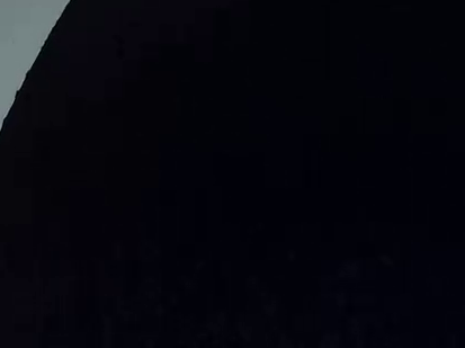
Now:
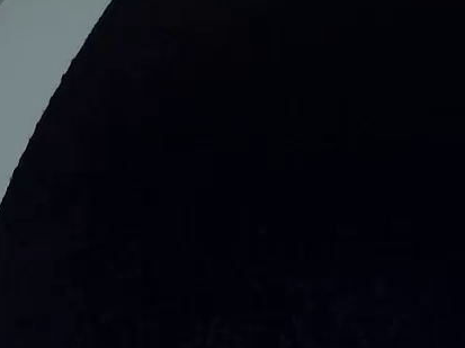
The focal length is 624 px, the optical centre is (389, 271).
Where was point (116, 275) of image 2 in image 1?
[81, 343]
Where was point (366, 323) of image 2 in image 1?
out of view
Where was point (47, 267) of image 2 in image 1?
[6, 334]
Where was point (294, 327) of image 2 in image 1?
out of view
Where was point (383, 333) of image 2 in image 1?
out of view
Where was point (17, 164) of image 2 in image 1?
out of view
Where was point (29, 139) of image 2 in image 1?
out of view
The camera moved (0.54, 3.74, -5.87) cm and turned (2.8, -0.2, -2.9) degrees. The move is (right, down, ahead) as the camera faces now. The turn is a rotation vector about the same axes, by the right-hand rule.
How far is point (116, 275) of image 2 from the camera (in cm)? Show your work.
Same point in image 1: (81, 343)
Lens distortion: too large to triangulate
Depth ≈ 31.8 cm
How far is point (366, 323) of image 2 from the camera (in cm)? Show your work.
Same point in image 1: out of view, so can't triangulate
Depth ≈ 31.4 cm
